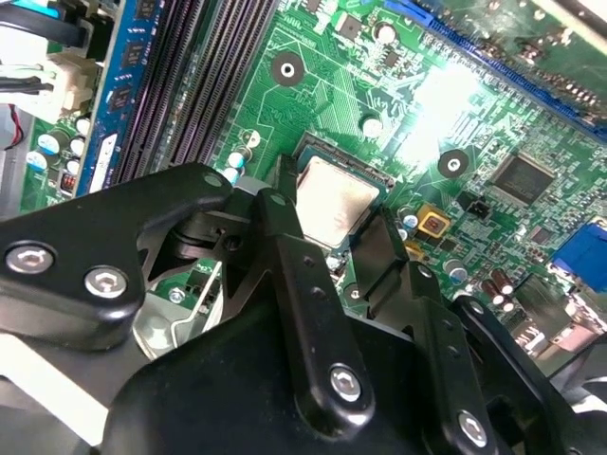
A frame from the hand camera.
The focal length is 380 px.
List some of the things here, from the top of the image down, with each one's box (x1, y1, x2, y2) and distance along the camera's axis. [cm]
- blue RAM module: [75, 0, 164, 196]; 11.0 cm
- green computer motherboard: [212, 0, 607, 299]; 15.4 cm

